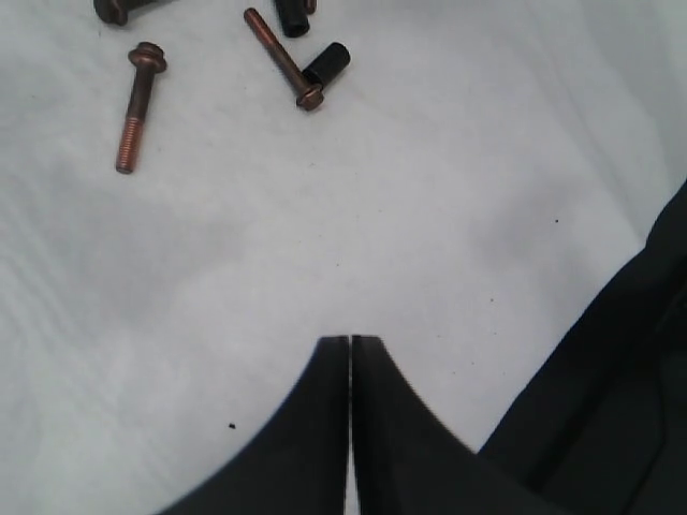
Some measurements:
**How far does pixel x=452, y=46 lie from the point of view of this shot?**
17 in.

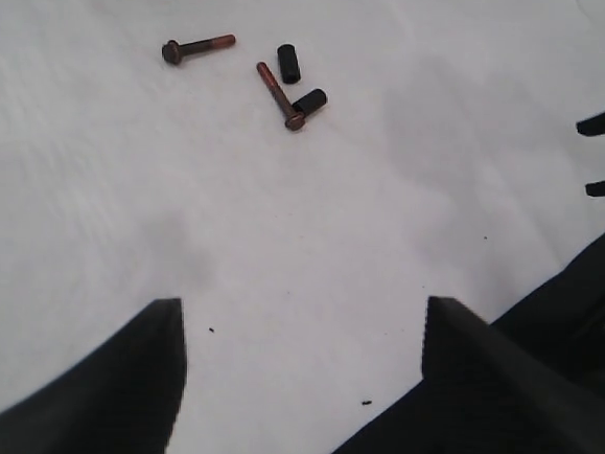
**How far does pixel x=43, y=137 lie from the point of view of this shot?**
15 in.

